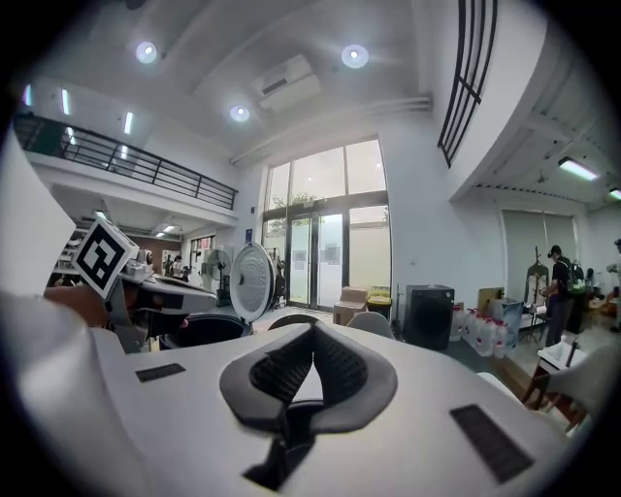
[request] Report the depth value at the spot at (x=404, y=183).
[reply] 299.8cm.
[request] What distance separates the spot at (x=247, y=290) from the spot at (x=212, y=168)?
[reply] 659.7cm.
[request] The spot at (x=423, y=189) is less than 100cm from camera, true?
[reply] No.
